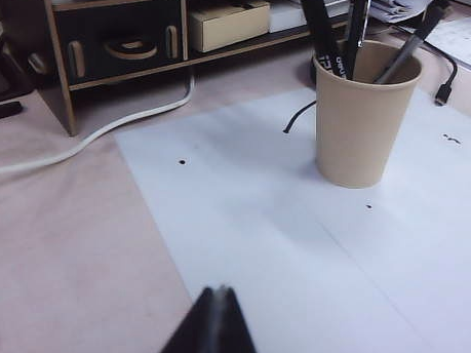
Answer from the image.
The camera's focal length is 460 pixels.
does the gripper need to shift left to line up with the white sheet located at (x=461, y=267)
No.
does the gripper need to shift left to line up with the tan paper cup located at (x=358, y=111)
No.
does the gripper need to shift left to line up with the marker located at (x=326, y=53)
No.
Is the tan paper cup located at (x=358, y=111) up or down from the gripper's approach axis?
Go down.
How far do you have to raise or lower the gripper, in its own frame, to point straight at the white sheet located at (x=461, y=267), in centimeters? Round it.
The gripper should go 14 centimeters down.
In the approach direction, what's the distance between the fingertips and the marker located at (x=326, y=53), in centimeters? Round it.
It's 24 centimeters.
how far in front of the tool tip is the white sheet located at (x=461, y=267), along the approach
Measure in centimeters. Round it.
Around 15 centimeters forward.
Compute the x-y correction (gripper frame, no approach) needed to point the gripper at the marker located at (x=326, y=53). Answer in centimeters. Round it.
Move 5 centimeters right and 4 centimeters down.
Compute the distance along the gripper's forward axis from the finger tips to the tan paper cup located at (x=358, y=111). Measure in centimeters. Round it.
21 centimeters or so.
